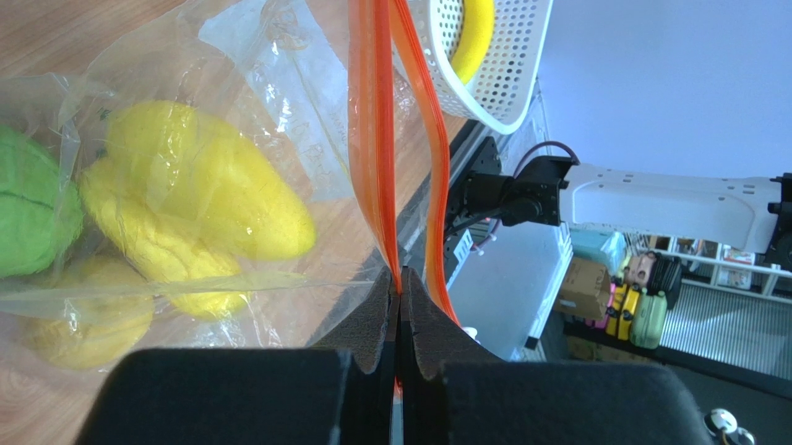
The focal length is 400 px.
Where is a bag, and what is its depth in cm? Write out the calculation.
Position in the image: (653, 305)
Opposite edges: (642, 347), (655, 295)
Size in pixels = sqrt((655 - 642)^2 + (347 - 295)^2) = 54 px
Real size: about 48.9 cm
Depth = focal length * real size / size in pixels = 400 * 48.9 / 54 = 362.2 cm
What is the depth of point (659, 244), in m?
3.949
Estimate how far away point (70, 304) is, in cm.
24.1
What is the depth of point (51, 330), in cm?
23.7
